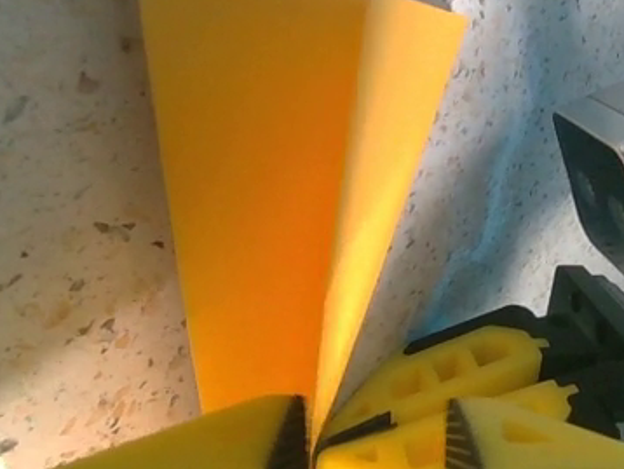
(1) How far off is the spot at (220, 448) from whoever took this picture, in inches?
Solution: Roughly 3.0 in.
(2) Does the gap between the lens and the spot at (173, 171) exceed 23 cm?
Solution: No.
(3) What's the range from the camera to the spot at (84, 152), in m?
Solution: Its depth is about 0.089 m.
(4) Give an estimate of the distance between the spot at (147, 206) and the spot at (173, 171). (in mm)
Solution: Approximately 9 mm.
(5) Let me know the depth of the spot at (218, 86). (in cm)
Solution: About 9.0 cm from the camera.
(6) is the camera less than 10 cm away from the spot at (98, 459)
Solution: Yes.
